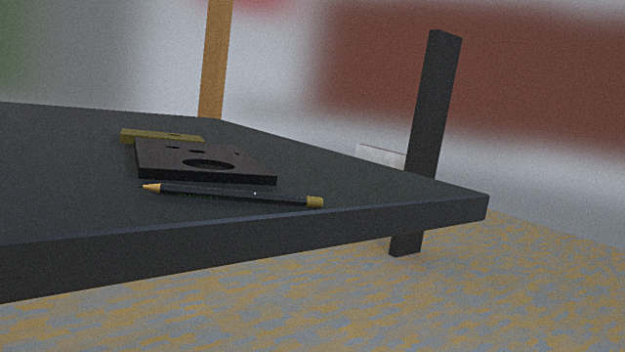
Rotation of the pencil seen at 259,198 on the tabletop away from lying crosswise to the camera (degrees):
12 degrees
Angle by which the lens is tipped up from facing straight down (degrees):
79 degrees
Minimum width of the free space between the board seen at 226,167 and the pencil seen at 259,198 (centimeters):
3.6 centimeters
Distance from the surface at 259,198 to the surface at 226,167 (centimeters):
9.7 centimeters
